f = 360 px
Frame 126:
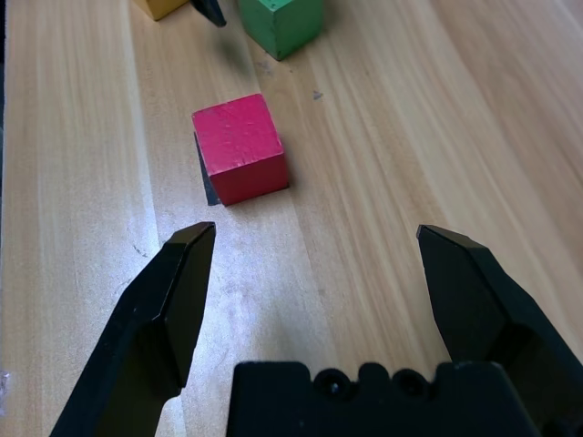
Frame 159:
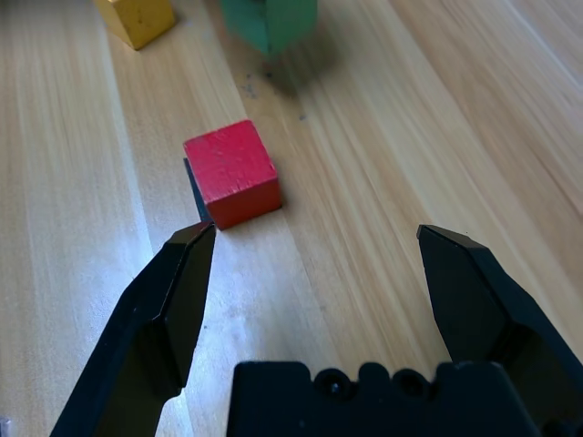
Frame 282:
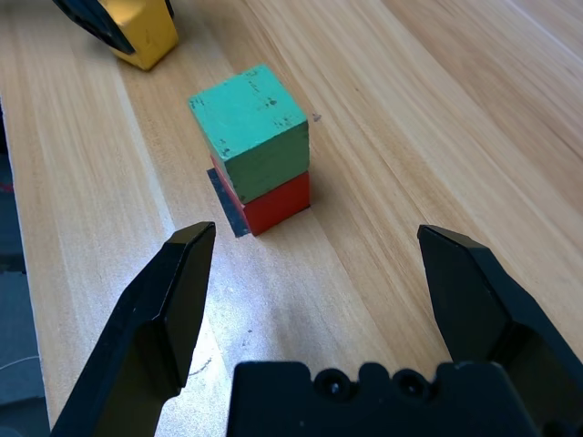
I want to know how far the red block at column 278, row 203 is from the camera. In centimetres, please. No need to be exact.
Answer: 19 cm
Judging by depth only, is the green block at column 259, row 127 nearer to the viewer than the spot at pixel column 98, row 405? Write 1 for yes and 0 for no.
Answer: 0
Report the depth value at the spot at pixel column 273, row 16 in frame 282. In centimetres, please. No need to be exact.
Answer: 30 cm
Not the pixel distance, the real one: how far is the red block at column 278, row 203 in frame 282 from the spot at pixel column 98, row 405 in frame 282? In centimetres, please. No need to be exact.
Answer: 14 cm
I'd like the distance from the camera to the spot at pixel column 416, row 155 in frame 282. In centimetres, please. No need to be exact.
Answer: 23 cm
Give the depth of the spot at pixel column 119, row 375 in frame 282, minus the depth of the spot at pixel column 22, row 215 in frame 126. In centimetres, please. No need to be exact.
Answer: -14 cm
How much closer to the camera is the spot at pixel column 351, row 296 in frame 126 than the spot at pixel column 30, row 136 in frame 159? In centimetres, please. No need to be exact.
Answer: 5 cm
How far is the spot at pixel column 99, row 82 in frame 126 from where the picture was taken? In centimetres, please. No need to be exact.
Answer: 25 cm
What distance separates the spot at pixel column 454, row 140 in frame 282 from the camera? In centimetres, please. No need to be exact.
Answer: 23 cm
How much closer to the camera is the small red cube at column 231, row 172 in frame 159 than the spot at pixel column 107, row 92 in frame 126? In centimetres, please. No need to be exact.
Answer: 6 cm
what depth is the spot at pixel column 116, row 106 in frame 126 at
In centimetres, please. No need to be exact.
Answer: 24 cm
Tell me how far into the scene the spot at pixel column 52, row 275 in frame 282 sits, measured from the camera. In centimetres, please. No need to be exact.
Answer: 21 cm
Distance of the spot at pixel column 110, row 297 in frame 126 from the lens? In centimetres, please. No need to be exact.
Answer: 19 cm
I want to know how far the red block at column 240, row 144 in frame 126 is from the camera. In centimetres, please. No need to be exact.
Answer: 18 cm
